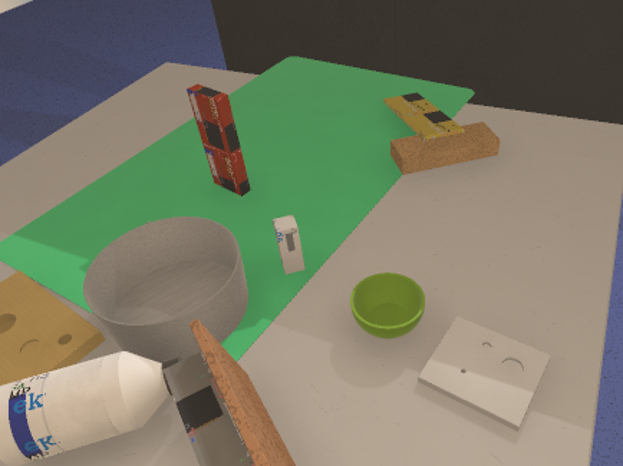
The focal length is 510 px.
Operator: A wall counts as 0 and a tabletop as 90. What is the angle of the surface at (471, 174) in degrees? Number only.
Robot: 90
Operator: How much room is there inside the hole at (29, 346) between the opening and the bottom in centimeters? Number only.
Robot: 0.3
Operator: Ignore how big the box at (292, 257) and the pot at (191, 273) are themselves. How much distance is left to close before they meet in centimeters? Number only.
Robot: 3.9
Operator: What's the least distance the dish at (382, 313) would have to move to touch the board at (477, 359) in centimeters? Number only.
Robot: 2.5
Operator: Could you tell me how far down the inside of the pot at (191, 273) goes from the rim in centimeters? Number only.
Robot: 5.9
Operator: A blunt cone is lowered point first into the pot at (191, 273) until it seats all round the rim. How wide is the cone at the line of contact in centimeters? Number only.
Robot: 14.3
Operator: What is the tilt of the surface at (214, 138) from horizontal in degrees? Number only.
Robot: 90
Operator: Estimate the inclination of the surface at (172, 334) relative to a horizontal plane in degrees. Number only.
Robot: 87
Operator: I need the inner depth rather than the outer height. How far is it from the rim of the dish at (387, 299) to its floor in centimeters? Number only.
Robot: 2.9
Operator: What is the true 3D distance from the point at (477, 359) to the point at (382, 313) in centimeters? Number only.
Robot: 10.1
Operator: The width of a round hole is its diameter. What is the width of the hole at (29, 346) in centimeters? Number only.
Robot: 1.7
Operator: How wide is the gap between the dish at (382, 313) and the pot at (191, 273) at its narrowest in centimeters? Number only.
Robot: 10.7
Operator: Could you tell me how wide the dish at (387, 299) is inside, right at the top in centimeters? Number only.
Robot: 6.4
